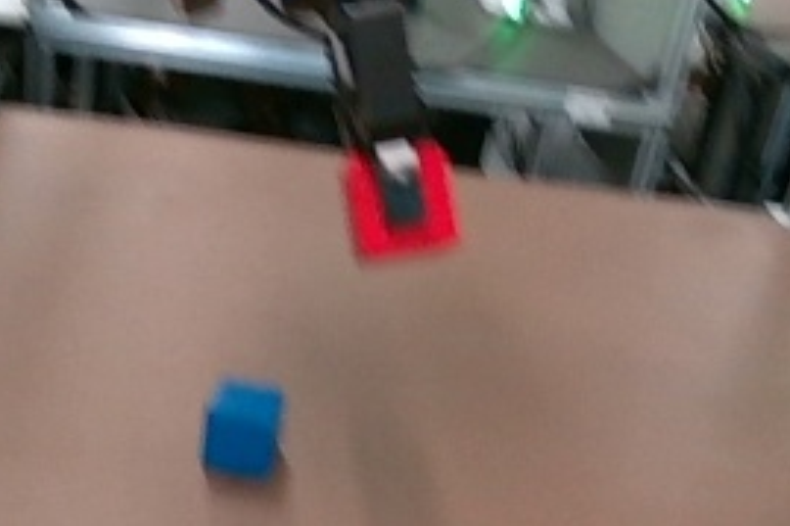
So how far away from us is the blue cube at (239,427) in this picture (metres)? ~0.807m
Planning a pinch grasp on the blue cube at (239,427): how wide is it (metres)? ~0.054m
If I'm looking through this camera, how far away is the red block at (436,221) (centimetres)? ~64.8cm
